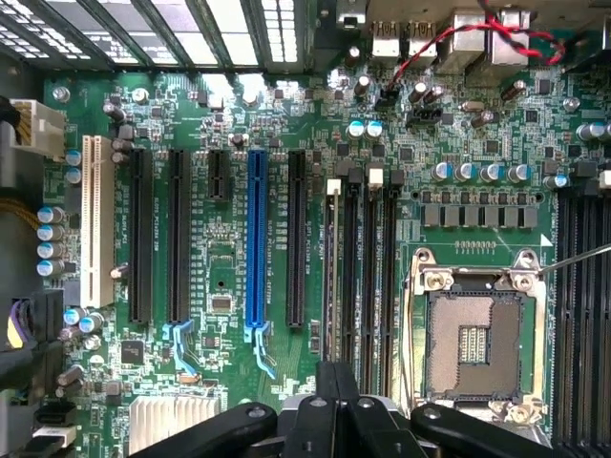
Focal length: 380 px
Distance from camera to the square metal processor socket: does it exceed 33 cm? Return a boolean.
False
